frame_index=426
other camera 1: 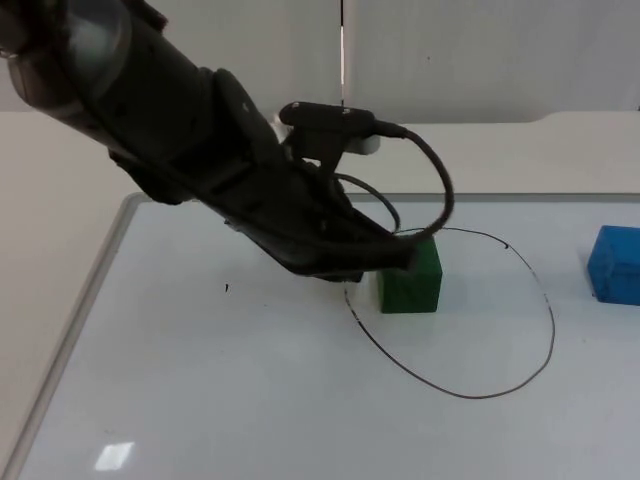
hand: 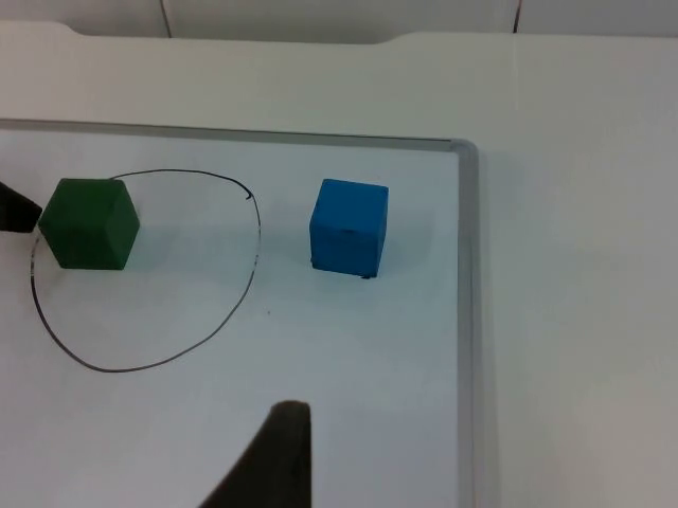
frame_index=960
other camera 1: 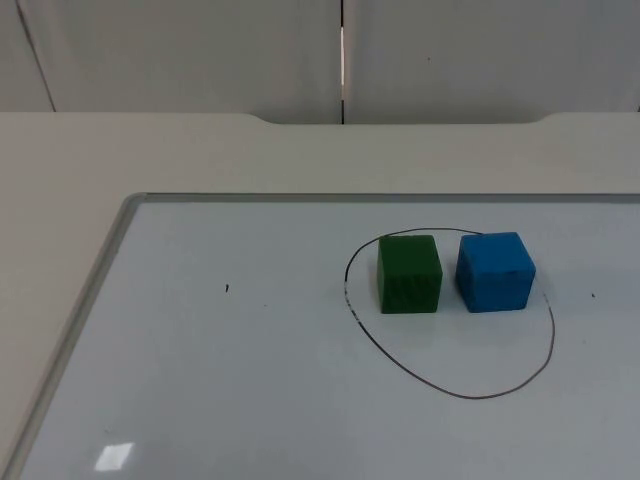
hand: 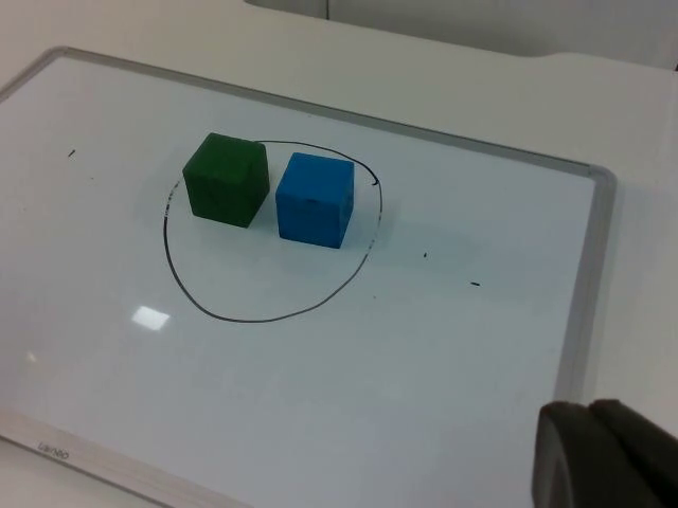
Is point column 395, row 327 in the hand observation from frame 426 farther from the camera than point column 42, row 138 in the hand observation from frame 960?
no
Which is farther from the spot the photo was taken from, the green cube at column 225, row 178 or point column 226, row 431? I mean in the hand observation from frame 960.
the green cube at column 225, row 178
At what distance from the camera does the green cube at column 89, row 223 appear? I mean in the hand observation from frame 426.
45.4 centimetres
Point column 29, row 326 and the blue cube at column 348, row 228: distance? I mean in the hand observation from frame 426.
23.6 centimetres
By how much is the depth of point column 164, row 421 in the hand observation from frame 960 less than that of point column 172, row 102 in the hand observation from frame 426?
24.0 centimetres
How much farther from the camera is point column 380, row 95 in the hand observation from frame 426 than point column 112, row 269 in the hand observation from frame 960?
15.9 centimetres
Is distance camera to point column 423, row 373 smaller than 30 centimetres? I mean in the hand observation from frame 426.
no
